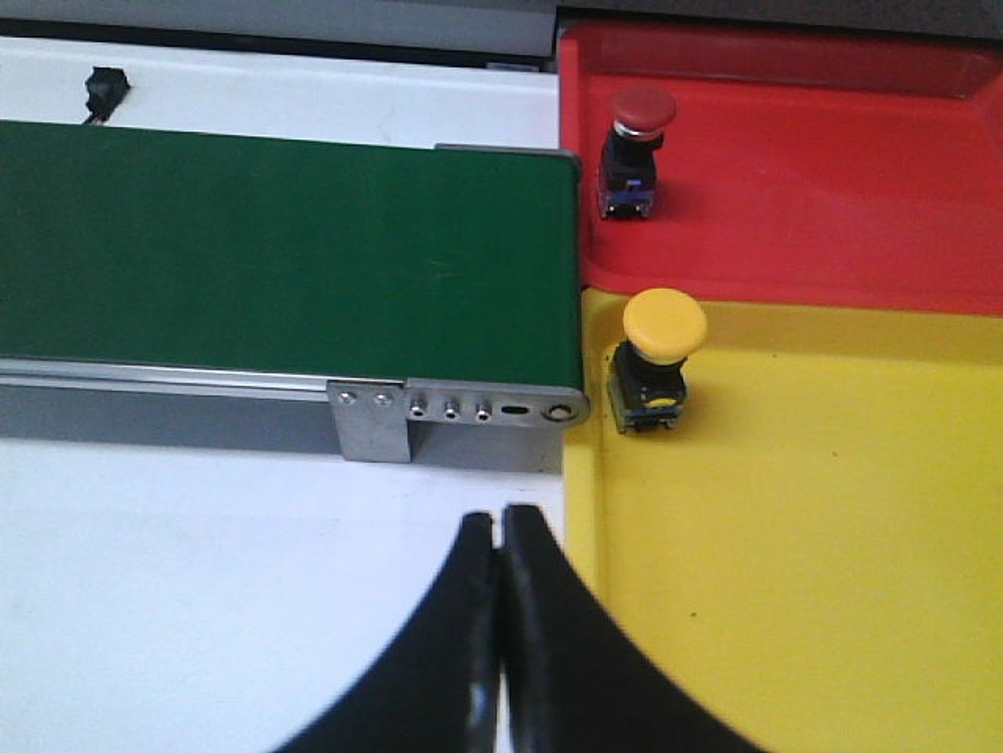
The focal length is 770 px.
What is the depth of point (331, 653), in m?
0.329
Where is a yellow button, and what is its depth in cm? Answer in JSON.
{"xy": [663, 320], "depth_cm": 34.2}
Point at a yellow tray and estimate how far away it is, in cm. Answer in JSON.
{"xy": [795, 548], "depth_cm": 36.1}
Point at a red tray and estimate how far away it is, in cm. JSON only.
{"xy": [831, 165], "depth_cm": 52.0}
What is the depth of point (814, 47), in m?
0.544
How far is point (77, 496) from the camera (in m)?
0.367
